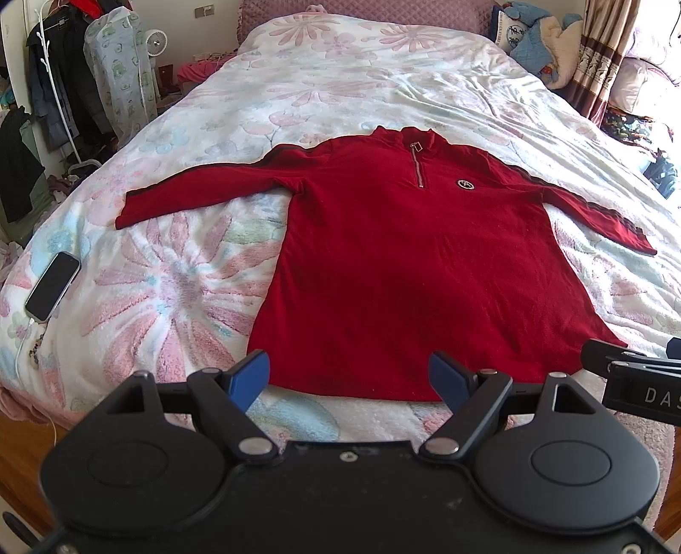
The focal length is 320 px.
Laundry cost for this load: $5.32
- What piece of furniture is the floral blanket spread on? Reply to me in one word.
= Bed
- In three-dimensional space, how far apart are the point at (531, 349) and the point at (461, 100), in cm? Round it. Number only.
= 93
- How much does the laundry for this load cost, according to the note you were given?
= $5.32
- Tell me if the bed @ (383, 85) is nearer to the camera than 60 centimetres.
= no
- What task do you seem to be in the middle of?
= Folding a garment
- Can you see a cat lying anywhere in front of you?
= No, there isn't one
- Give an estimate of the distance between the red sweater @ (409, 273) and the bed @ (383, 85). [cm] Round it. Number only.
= 89
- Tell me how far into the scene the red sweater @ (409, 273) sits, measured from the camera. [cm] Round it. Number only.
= 39
